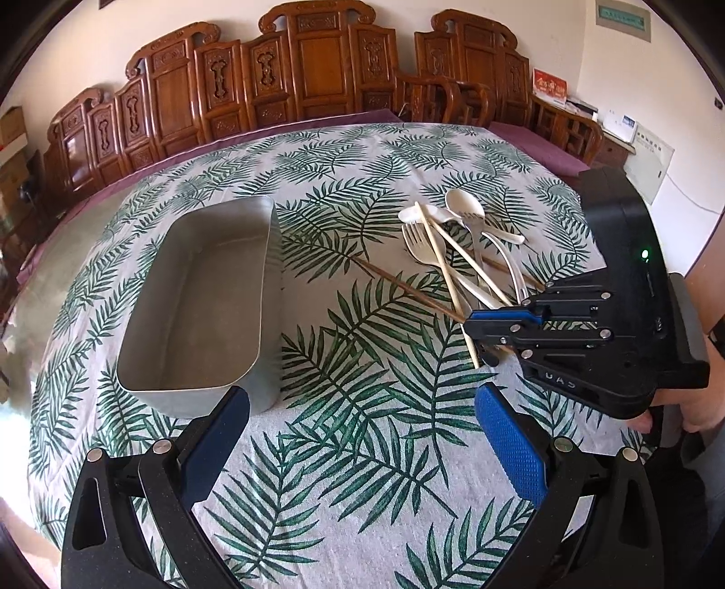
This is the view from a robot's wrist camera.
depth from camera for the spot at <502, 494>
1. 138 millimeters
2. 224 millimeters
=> 1
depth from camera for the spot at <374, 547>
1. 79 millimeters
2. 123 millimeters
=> 2
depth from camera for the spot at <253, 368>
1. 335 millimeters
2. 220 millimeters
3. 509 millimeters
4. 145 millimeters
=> 4
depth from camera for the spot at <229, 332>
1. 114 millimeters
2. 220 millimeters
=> 2
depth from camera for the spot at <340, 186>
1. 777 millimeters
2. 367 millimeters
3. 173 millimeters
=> 2
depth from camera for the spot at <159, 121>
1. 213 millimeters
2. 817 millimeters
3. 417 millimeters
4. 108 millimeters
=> 2
